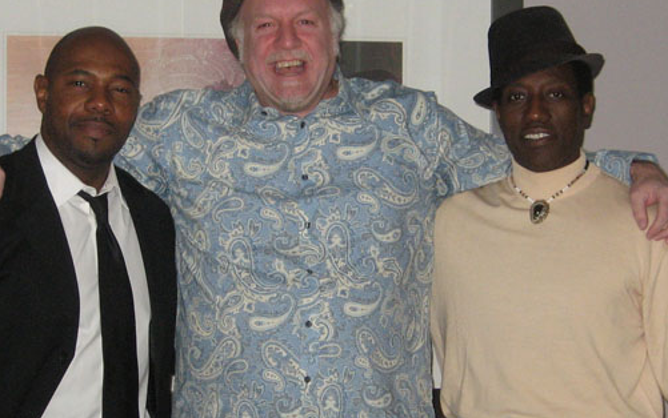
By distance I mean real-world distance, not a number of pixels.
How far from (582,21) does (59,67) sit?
4.29 ft

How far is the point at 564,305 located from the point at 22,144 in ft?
3.82

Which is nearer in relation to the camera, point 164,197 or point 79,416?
point 79,416

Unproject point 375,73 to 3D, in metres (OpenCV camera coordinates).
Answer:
(0.10, -0.33, 2.12)

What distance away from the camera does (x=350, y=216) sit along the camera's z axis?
176 centimetres

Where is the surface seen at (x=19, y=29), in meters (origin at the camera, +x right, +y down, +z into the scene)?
(-0.73, -0.42, 2.00)

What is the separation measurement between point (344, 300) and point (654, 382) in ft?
2.00

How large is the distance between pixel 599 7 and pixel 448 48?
420 mm

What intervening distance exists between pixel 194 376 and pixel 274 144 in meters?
0.50

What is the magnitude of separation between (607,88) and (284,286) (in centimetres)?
106

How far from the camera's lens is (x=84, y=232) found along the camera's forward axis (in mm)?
1657

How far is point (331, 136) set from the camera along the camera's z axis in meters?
1.81

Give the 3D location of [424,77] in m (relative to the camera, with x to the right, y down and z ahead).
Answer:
(0.22, -0.32, 2.15)

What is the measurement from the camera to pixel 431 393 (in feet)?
6.15

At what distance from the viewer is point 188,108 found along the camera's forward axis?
1.88 m

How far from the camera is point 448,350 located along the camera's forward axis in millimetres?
1829

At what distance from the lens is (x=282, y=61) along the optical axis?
1.78 metres

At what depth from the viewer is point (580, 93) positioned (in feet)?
5.73

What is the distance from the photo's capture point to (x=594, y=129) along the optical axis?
2249 mm

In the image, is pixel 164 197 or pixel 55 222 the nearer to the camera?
pixel 55 222
